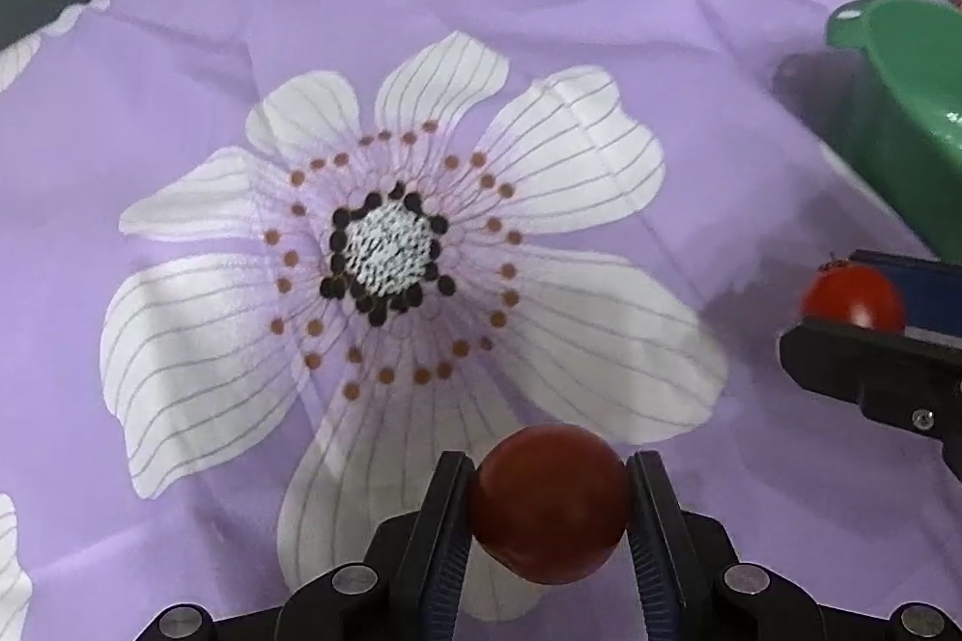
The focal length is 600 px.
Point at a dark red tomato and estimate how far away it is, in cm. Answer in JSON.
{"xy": [549, 504], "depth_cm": 10.1}
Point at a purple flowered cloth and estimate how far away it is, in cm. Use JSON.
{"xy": [173, 286], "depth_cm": 17.7}
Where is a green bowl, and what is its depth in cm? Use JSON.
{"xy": [951, 95], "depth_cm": 29.6}
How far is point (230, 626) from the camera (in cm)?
6.8
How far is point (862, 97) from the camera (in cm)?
23.4
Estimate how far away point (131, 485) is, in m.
0.15
